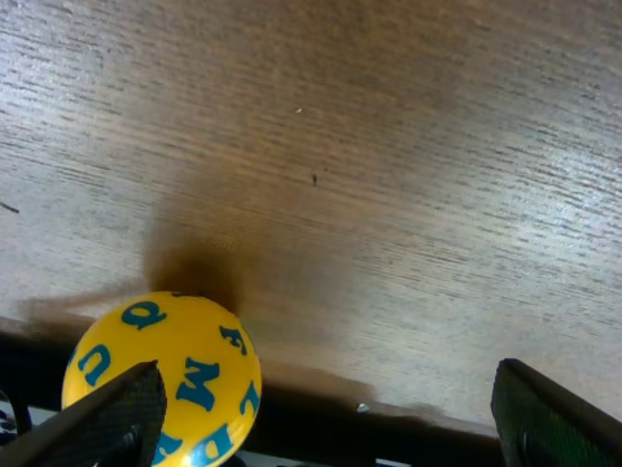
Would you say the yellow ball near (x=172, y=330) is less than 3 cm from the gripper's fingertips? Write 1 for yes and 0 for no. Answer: 0
